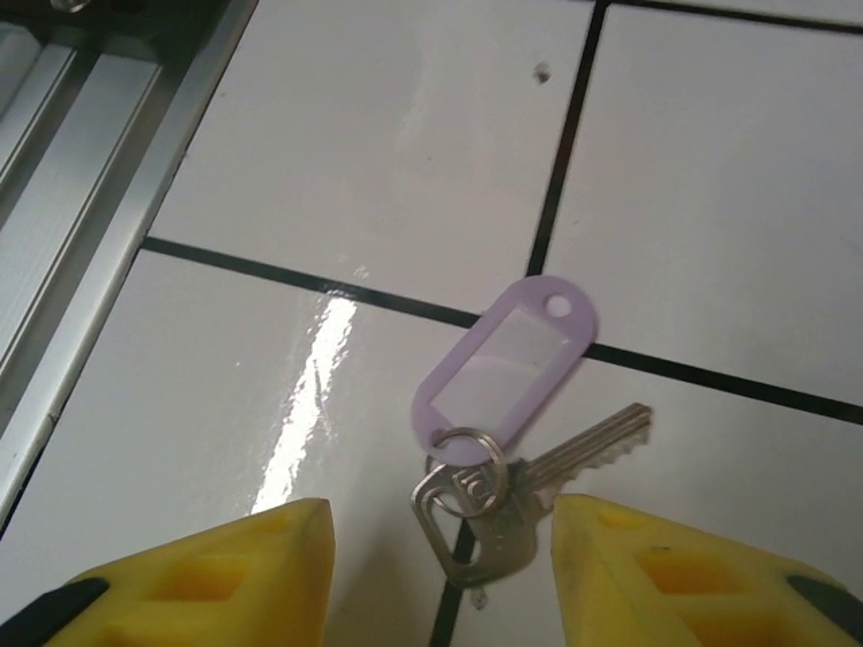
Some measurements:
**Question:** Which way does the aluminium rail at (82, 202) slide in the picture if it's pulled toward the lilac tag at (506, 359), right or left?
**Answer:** Right

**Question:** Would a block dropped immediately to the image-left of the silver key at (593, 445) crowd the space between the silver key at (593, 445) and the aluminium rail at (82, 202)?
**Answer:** Yes

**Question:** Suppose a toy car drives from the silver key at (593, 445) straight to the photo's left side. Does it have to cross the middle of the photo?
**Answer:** Yes

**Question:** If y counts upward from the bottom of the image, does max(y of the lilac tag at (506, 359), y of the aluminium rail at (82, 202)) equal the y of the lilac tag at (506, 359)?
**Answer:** No

